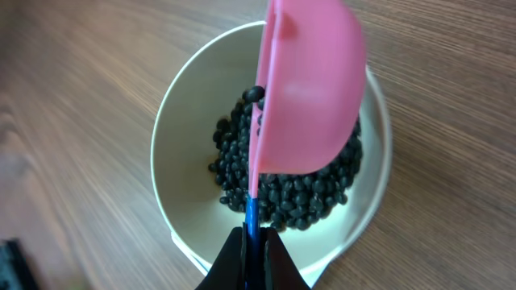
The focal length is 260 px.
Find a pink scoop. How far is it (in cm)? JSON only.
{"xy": [312, 51], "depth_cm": 7.5}
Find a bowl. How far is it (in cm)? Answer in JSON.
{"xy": [215, 76], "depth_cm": 21.8}
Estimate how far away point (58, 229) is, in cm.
42.3
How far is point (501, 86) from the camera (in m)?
0.20
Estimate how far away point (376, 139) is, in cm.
15.1
